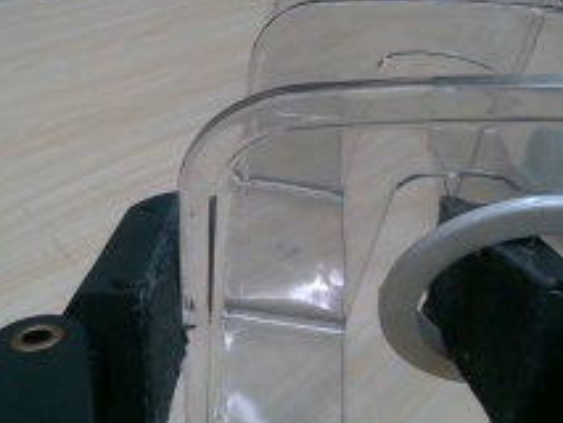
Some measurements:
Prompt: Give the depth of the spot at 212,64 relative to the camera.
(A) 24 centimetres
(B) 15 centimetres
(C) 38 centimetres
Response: (C) 38 centimetres

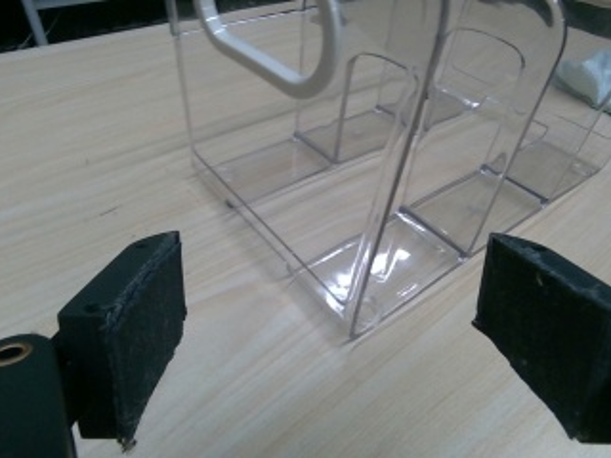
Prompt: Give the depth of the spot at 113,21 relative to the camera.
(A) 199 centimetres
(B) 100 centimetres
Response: (A) 199 centimetres

